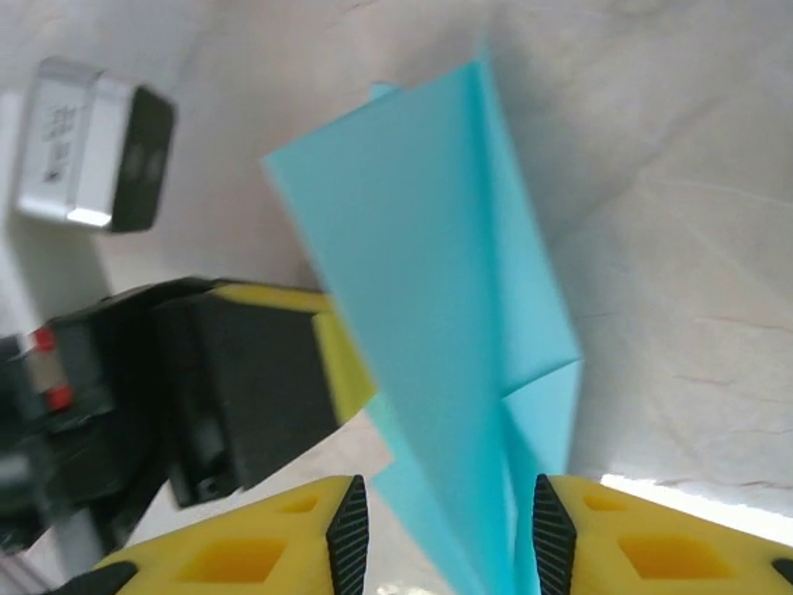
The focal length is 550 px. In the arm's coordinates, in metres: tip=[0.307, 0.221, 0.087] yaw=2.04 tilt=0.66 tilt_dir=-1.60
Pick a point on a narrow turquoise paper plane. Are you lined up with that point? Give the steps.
Narrow turquoise paper plane: pixel (406, 196)
Spot straight below the gripper: (602, 380)
Offset right in the picture: about -0.040 m
Offset up in the picture: about 0.053 m
Picture right, in the arm's axes = (cos(yaw), sin(yaw)) = (cos(2.04), sin(2.04)) = (-0.452, 0.892)
Picture up, in the arm's axes = (-sin(yaw), cos(yaw)) = (-0.892, -0.452)
Move = offset right * picture right + offset up * picture up = -0.040 * (-0.452, 0.892) + 0.053 * (-0.892, -0.452) = (-0.029, -0.060) m
Goal = tip + move = (0.307, 0.221) + (-0.029, -0.060) = (0.278, 0.161) m
Length of the move = sqrt((-0.029)^2 + (-0.060)^2) = 0.067 m
Lined up (within 0.02 m)? 0.067 >= 0.02, so no
